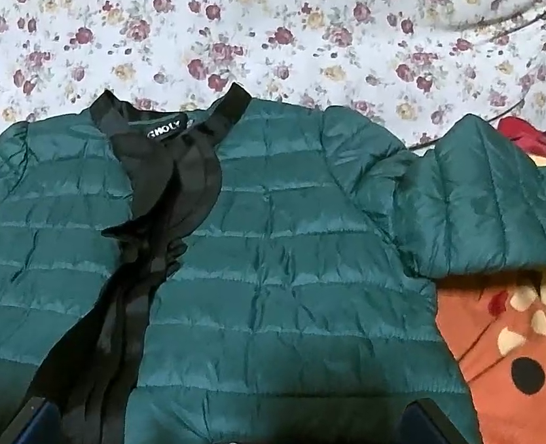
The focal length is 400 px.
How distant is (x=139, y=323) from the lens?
241 mm

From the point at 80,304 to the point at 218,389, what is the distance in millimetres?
123

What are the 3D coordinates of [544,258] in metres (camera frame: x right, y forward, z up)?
(0.214, 0.265, -0.019)

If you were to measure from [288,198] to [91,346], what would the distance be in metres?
0.205

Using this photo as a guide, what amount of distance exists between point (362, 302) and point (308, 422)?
101 mm

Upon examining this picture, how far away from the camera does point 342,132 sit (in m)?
0.398

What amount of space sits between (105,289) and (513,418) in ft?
0.970

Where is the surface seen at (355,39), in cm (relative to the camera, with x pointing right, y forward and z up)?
(11.4, 49.3, 24.4)

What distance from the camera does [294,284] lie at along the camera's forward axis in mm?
287

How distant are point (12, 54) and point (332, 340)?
22.31 inches

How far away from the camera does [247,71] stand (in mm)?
473

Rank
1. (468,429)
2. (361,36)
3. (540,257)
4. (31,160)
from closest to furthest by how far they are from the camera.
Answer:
(468,429)
(540,257)
(31,160)
(361,36)

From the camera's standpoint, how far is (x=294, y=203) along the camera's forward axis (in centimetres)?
34.7

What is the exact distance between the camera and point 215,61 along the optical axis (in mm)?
468

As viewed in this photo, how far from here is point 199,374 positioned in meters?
0.210

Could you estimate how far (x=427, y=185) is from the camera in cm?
30.8

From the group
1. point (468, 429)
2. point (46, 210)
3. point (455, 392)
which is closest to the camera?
point (468, 429)

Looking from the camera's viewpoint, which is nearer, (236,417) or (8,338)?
(236,417)

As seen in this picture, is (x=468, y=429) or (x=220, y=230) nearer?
(x=468, y=429)

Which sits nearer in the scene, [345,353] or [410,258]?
[345,353]

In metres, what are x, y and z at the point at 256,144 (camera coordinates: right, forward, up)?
(-0.016, 0.402, 0.078)

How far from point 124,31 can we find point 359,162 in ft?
1.125

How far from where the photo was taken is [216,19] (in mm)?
464
